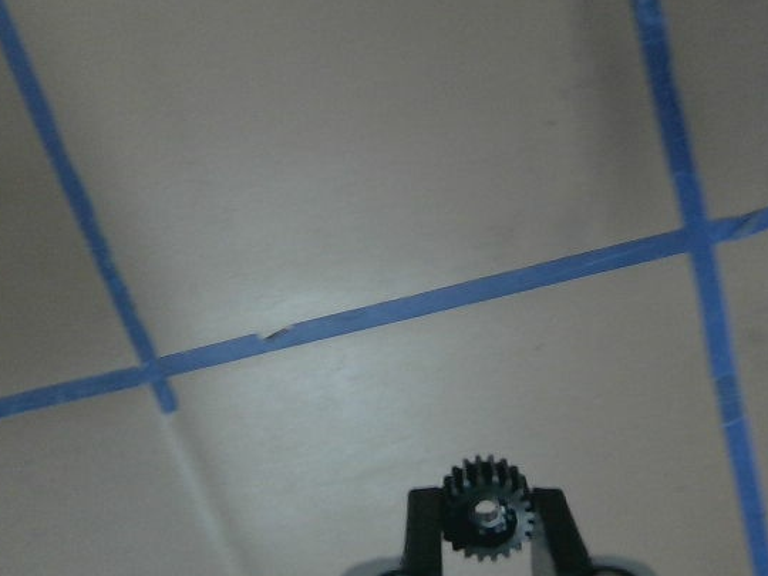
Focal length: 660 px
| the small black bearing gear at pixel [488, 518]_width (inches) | 0.8 |
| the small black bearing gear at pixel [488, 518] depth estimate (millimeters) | 154 |
